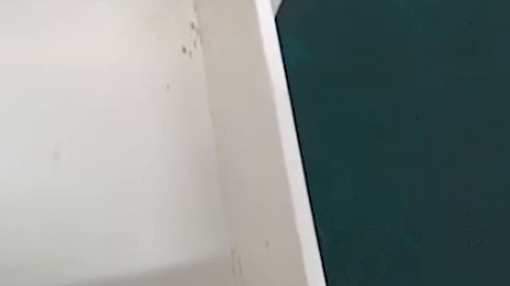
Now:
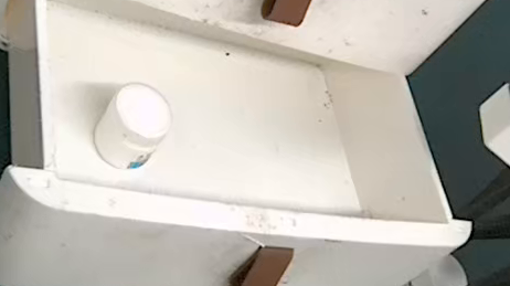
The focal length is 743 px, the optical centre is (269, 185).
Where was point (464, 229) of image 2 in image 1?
out of view
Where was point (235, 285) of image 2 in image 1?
out of view
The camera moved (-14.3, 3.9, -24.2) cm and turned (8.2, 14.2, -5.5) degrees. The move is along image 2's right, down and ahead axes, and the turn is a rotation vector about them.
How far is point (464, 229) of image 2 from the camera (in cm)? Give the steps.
Same point in image 1: out of view, so can't triangulate
Depth by eye ≈ 43.2 cm
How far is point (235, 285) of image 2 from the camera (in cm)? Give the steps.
Same point in image 1: out of view, so can't triangulate
Depth by eye ≈ 38.7 cm
